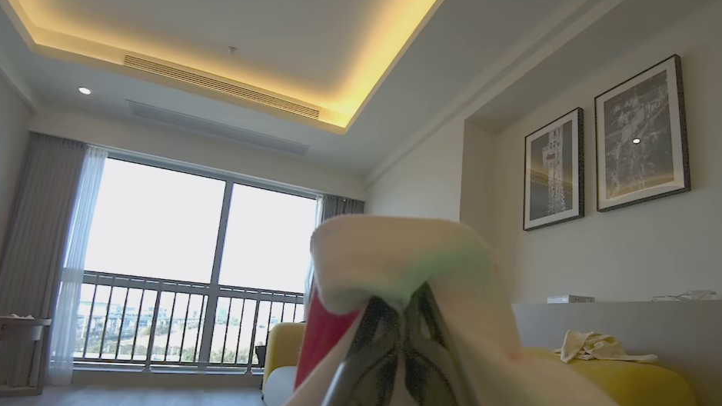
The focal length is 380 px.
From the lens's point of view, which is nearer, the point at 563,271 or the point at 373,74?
the point at 563,271

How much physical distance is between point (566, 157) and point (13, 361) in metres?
3.753

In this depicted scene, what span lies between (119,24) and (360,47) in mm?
1649

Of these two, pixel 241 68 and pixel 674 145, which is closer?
pixel 674 145

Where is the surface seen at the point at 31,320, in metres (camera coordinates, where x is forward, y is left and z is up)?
(2.669, 2.219, -0.794)

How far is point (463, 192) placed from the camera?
242.4 centimetres

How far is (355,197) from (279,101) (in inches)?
52.24

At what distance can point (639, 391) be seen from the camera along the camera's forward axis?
2.785 feet

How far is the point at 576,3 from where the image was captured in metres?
1.759

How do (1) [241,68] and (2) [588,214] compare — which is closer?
(2) [588,214]

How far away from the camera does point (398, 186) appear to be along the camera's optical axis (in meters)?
3.397

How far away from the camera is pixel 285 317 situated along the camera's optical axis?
382.5 cm

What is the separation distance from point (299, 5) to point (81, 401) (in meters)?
3.007

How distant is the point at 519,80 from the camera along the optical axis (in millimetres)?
2125

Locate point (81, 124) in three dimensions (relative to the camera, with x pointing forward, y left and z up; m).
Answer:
(3.504, 2.387, 0.671)

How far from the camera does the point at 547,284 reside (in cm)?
186.1

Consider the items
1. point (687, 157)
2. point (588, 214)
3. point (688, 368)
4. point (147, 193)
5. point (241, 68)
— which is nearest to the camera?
point (688, 368)

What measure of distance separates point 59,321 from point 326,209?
7.781 feet

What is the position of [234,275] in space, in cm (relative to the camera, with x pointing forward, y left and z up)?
(379.1, 121.6, -71.4)

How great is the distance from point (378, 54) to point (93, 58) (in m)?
2.060

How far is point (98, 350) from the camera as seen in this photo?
3.272 m

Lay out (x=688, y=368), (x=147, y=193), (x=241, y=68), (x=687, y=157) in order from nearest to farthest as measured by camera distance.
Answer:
(x=688, y=368)
(x=687, y=157)
(x=241, y=68)
(x=147, y=193)

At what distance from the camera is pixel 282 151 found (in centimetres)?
393.1
